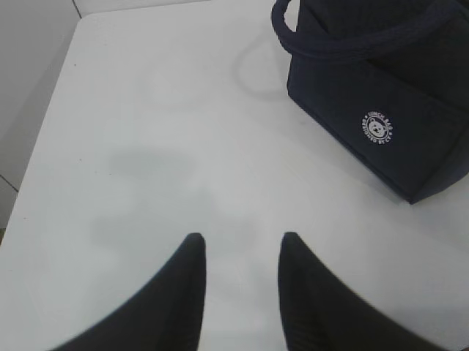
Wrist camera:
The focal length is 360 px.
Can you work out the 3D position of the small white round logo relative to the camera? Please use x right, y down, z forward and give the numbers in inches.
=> (5.4, -1.4, 13.9)
